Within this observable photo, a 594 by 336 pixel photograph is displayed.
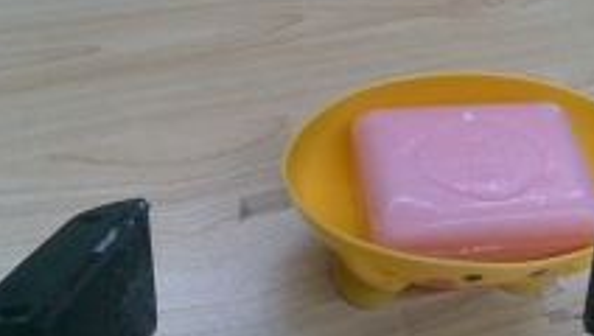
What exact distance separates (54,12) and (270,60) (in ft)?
0.347

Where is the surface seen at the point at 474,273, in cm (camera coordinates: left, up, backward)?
(-5.3, -3.1, -17.7)

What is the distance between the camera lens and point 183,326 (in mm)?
215

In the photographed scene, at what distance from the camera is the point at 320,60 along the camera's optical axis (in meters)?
0.293

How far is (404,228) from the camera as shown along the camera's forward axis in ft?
0.601

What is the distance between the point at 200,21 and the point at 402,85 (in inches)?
5.02

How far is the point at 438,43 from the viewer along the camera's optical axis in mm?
305

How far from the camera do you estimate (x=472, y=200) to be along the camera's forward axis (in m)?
0.187

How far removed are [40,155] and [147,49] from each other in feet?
0.235

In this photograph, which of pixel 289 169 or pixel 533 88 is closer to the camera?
pixel 289 169

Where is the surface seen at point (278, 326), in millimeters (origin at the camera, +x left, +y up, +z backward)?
(6, -57, -217)

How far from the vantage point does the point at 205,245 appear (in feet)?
0.766

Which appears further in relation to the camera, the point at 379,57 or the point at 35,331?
the point at 379,57

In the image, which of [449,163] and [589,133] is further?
[589,133]

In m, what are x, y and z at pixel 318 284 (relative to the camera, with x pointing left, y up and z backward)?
(-0.008, -0.044, -0.228)

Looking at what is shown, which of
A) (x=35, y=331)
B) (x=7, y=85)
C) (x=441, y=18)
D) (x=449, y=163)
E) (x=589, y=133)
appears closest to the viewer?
(x=35, y=331)

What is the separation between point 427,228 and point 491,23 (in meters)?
0.173

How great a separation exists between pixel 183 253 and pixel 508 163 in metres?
0.122

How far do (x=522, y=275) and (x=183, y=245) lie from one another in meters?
0.123

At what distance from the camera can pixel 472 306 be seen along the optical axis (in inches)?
8.93

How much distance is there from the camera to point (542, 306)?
0.229 meters

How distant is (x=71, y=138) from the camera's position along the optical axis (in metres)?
0.257

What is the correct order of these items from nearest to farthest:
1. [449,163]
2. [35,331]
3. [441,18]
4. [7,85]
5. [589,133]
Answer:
[35,331]
[449,163]
[589,133]
[7,85]
[441,18]
